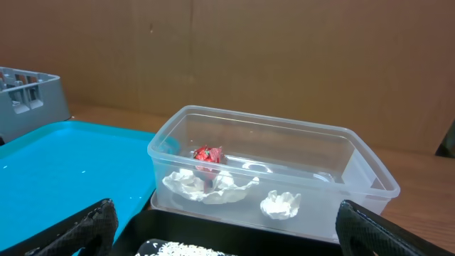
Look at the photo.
Q: How far across, left or right, is the teal tray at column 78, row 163 from the jaws (centimetres)?
A: 27 left
Q: How far ahead, along the approach direction, is the teal tray from the gripper fingers (centimetres)?
A: 27
